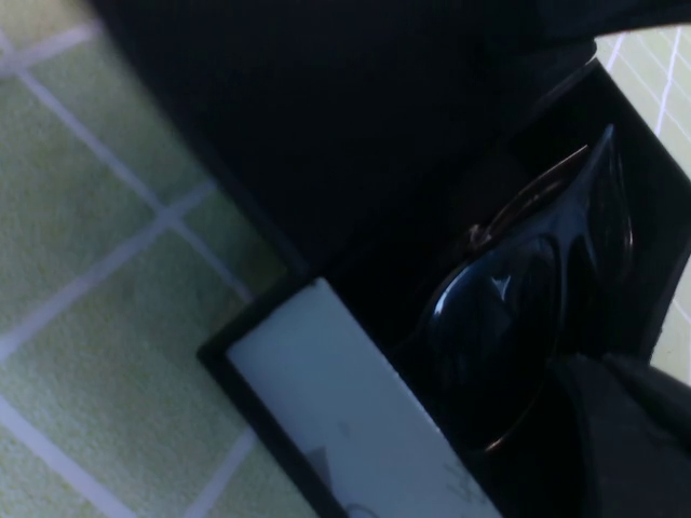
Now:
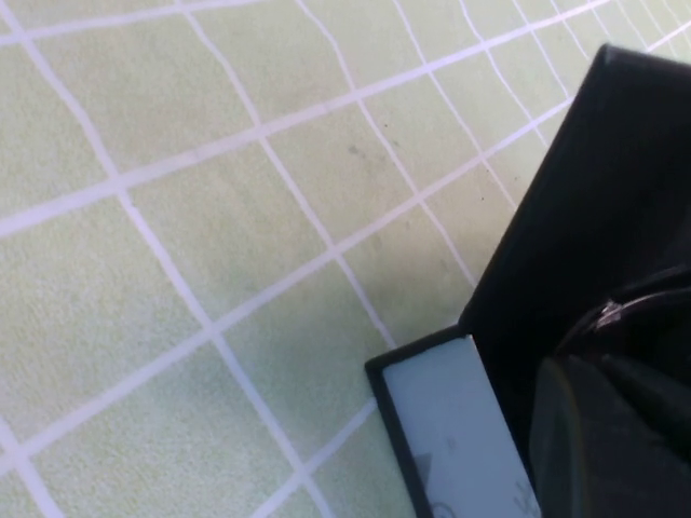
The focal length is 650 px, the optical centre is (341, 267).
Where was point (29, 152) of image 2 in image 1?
out of view
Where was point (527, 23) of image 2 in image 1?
out of view
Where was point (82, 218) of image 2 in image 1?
out of view
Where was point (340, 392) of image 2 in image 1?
[206, 416]
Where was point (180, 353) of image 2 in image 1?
out of view
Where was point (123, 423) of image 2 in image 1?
out of view
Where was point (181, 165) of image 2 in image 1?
out of view
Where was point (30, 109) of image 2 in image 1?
out of view
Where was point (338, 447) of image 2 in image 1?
[214, 499]
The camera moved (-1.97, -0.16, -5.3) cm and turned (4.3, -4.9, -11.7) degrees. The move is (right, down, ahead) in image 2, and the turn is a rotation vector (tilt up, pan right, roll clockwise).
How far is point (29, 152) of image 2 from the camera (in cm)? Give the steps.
In image 1: out of view, so can't triangulate
Estimated depth ~ 14.6 cm
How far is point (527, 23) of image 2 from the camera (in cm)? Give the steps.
In image 1: out of view, so can't triangulate
Estimated depth ~ 33.6 cm
